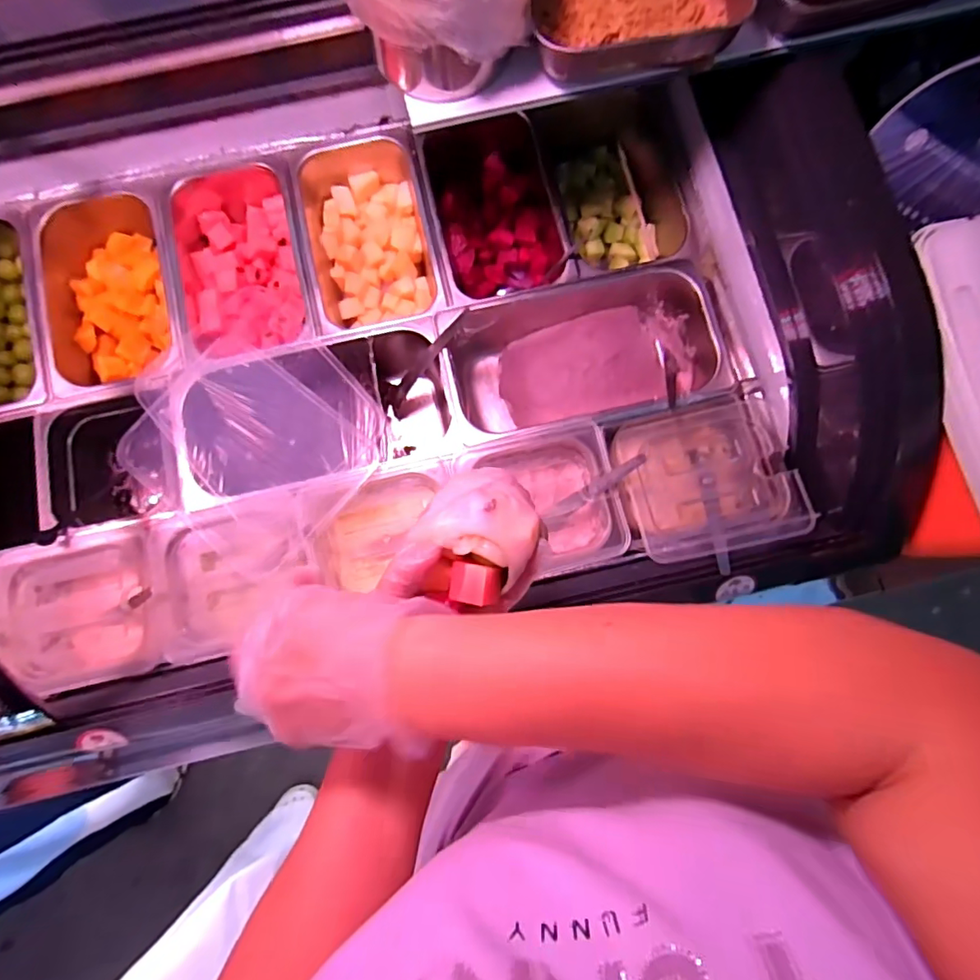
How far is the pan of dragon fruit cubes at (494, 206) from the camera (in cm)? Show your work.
Edges: (474, 121), (517, 290)
Physical size ≈ 22.9 cm
Apparent size = √((517 - 474)² + (290 - 121)²) = 174 px
Focal length ≈ 520 px
Distance = focal length · physical size / apparent size = 520 · 22.9 / 174 = 68.4 cm
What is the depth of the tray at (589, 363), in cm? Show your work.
Edges: (452, 378), (715, 322)
Physical size ≈ 34.3 cm
Apparent size = √((715 - 452)² + (378 - 322)²) = 269 px
Distance = focal length · physical size / apparent size = 520 · 34.3 / 269 = 66.3 cm
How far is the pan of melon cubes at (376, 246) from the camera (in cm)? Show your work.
Edges: (346, 144), (385, 322)
Physical size ≈ 23.6 cm
Apparent size = √((385 - 346)² + (322 - 144)²) = 182 px
Distance = focal length · physical size / apparent size = 520 · 23.6 / 182 = 67.4 cm
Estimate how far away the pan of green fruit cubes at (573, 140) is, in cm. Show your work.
Edges: (628, 87), (661, 260)
Physical size ≈ 23.4 cm
Apparent size = √((661 - 628)² + (260 - 87)²) = 176 px
Distance = focal length · physical size / apparent size = 520 · 23.4 / 176 = 69.1 cm
